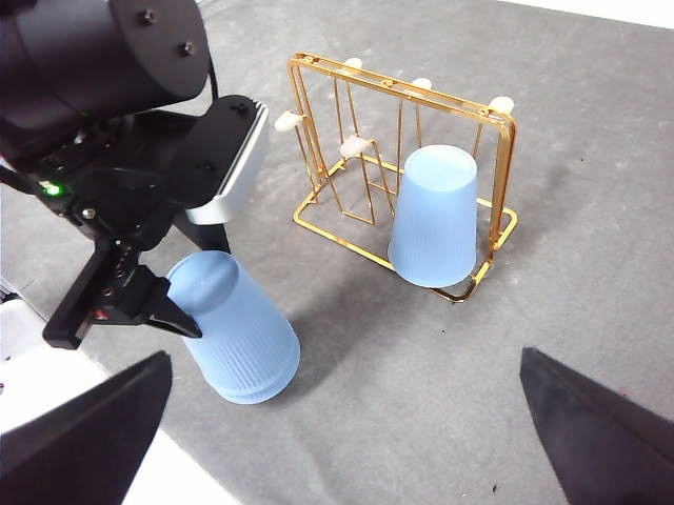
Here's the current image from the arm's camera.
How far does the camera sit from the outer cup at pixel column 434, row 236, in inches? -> about 14.9 inches
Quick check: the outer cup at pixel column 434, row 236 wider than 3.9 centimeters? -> yes
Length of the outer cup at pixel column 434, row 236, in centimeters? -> about 12.0 centimeters
